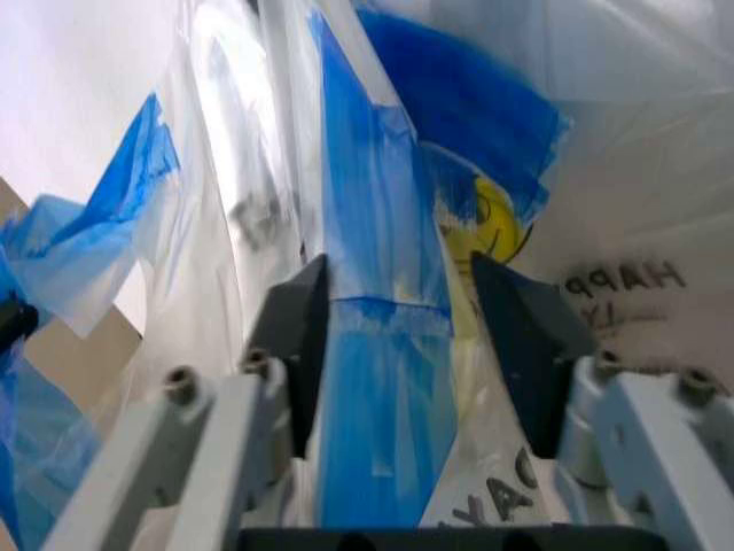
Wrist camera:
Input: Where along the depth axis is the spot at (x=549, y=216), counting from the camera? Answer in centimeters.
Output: About 20.7 cm.
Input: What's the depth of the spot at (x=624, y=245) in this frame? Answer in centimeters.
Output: About 19.3 cm.
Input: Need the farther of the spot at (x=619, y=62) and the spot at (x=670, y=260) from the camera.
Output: The spot at (x=670, y=260).
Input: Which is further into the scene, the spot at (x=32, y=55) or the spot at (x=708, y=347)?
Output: The spot at (x=32, y=55).
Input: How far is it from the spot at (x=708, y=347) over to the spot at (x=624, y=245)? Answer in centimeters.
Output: About 5.9 cm.
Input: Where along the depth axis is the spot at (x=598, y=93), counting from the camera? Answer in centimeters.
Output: About 16.3 cm.
